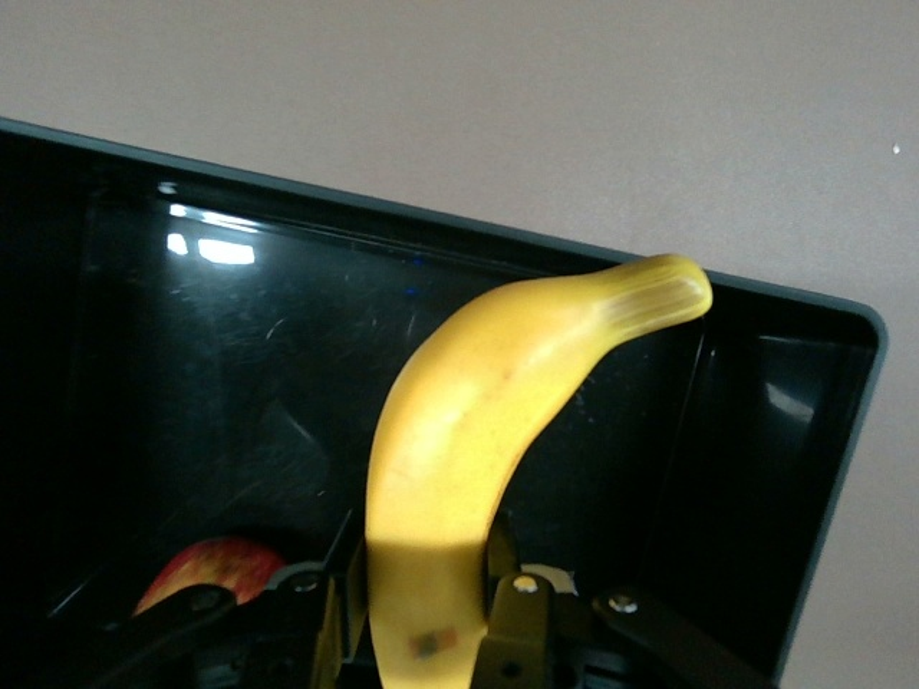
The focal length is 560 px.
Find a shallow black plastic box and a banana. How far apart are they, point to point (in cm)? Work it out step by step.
Shallow black plastic box: at (211, 323), depth ~ 26.3 cm
Banana: at (496, 372), depth ~ 12.5 cm
Gap in the image plane ~ 12.8 cm
Depth gap = 26.3 - 12.5 = 13.8 cm
Straight-line distance = sqrt(gap in the image plane**2 + depth gap**2) = sqrt(12.8**2 + 13.8**2) = 18.8 cm
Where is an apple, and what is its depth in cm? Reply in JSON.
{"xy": [234, 563], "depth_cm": 24.5}
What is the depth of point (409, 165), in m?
0.260
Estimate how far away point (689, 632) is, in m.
0.101
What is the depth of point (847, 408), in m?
0.192
